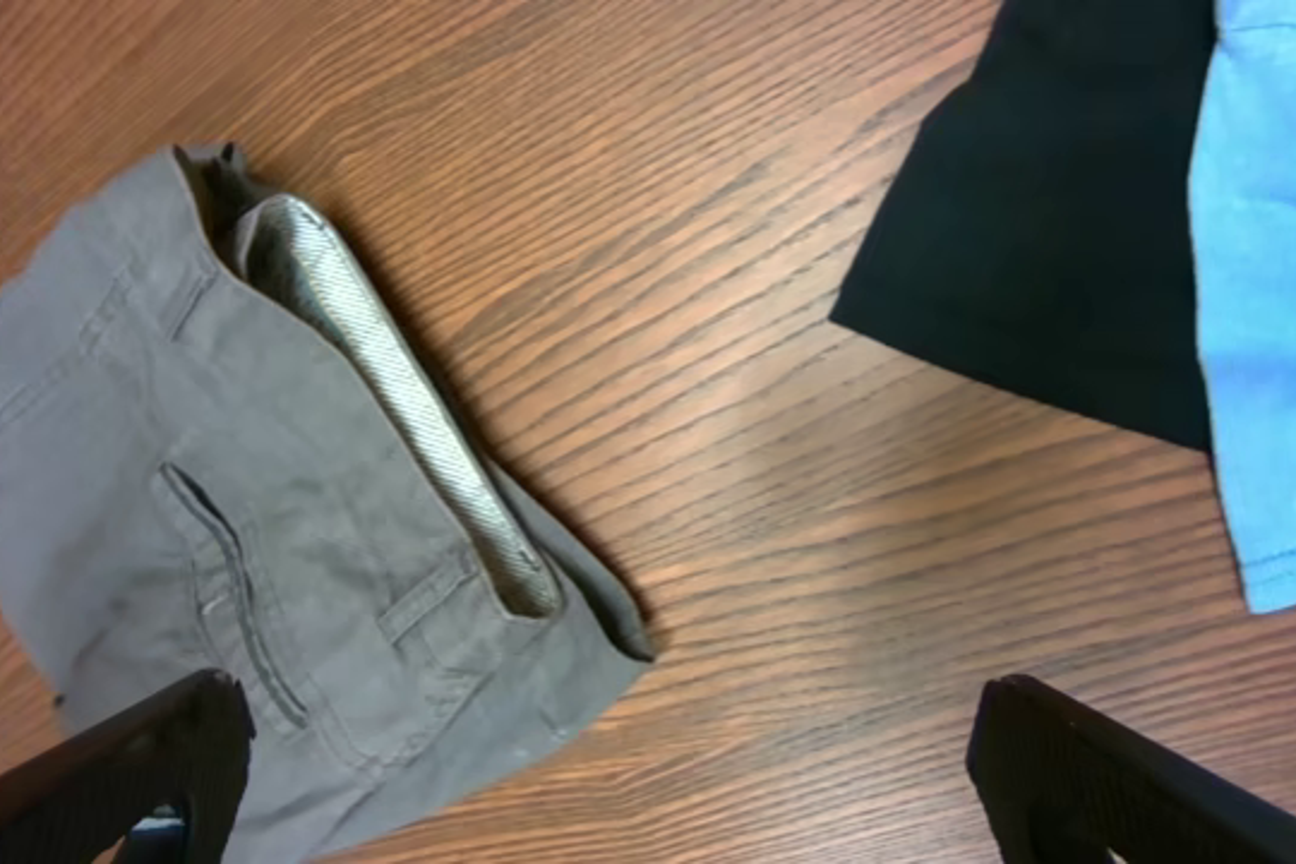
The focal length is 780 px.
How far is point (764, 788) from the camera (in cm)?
29.4
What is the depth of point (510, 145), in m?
0.30
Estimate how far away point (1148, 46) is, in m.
0.22
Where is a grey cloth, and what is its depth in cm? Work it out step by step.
Location: (224, 500)
Endpoints: (27, 266), (457, 795)
Apparent size = sqrt((457 - 27)^2 + (795 - 266)^2) = 682 px
True size: about 28.9 cm
Distance = focal length * true size / apparent size = 780 * 28.9 / 682 = 33.1 cm
